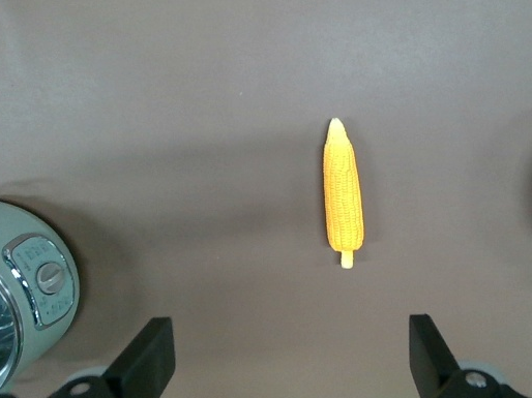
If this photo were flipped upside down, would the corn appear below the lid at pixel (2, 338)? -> yes
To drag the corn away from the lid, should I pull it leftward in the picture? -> no
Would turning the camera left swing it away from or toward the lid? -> toward
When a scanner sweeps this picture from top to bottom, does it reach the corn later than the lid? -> no
